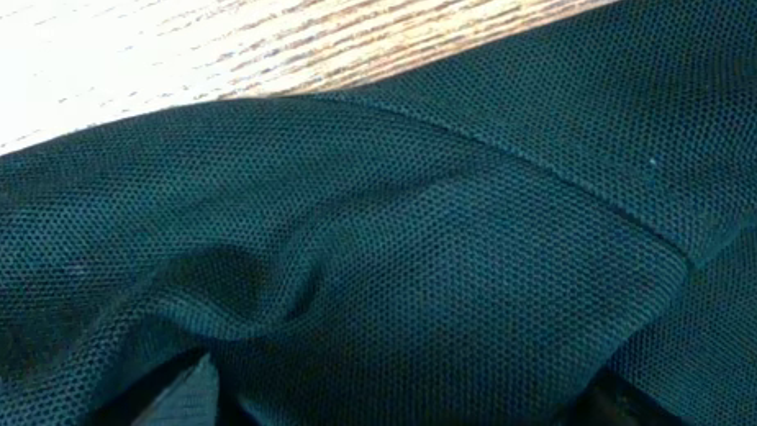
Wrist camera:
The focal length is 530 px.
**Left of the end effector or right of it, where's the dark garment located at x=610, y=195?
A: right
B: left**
A

